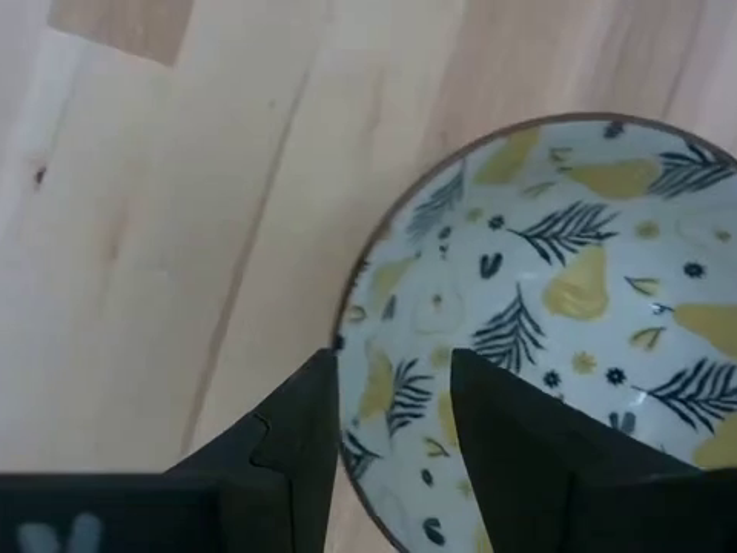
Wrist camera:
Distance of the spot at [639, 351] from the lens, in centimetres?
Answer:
15 cm
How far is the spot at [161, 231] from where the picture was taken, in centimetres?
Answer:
16 cm
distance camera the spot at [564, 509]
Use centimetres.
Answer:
6 cm
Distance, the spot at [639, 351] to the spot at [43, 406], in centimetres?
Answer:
19 cm
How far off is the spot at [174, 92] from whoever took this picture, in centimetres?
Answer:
16 cm
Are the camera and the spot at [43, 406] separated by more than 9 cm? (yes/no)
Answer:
yes
